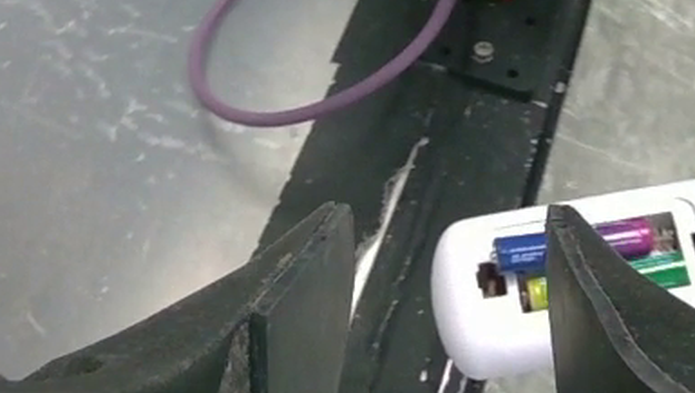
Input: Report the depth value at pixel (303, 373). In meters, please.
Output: 0.106m
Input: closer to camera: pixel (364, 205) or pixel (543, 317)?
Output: pixel (543, 317)
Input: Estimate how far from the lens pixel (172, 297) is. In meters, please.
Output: 0.389m
